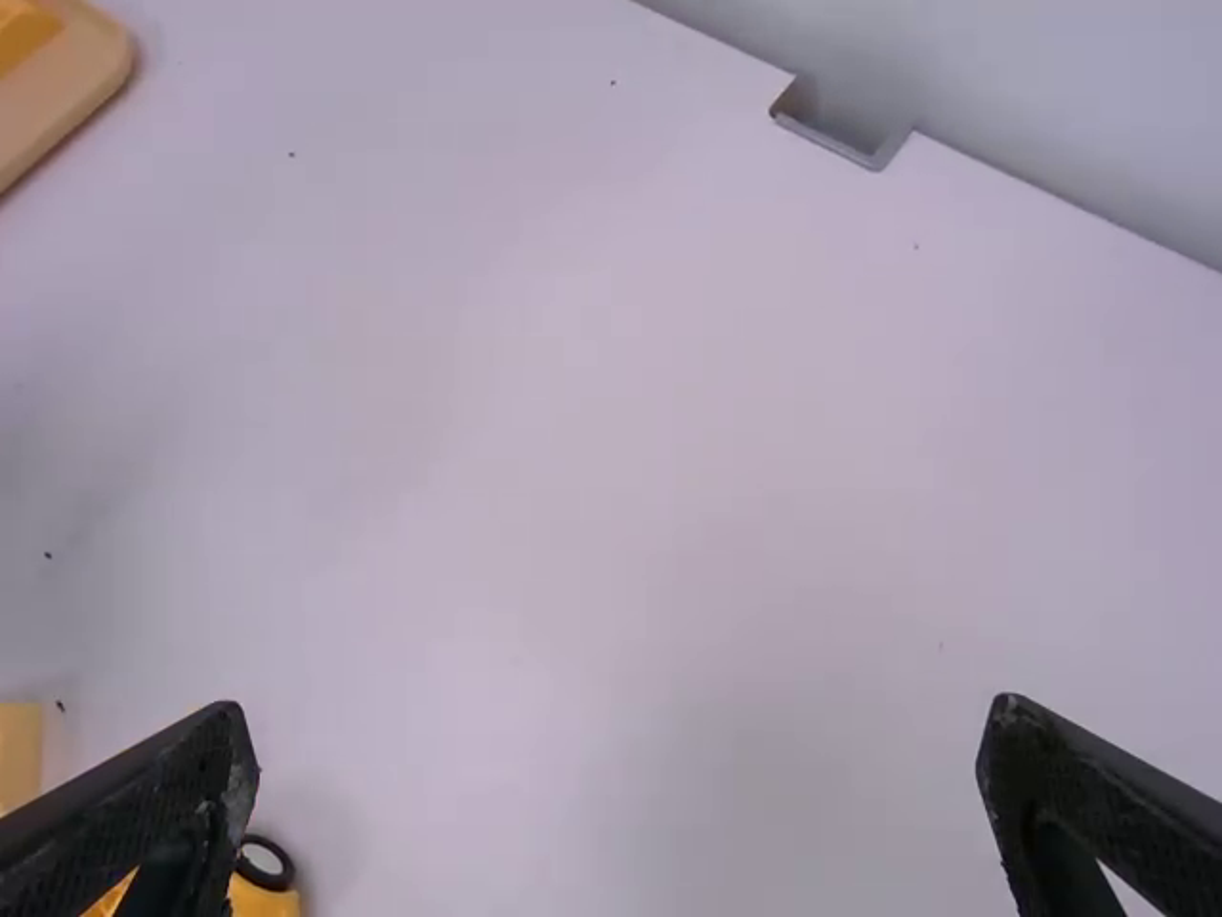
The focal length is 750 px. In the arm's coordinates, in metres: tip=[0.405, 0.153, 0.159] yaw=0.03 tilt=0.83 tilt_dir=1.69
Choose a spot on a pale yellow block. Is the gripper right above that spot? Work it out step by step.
Pale yellow block: at (20, 717)
Going straight down, the gripper lands at: (675, 754)
Offset right in the image ~ -0.254 m
Offset up in the image ~ 0.016 m
Image right, in the arm's axes = (cos(yaw), sin(yaw)) = (cos(0.03), sin(0.03)) = (1.000, 0.030)
Image up, in the arm's axes = (-sin(yaw), cos(yaw)) = (-0.030, 1.000)
Move = offset right * image right + offset up * image up = -0.254 * (1.000, 0.030) + 0.016 * (-0.030, 1.000) = (-0.254, 0.008) m
Goal = tip + move = (0.405, 0.153) + (-0.254, 0.008) = (0.151, 0.161) m
Distance to move = sqrt((-0.254)**2 + 0.008**2) = 0.254 m
Lined up (within 0.02 m)? 0.254 >= 0.02, so no
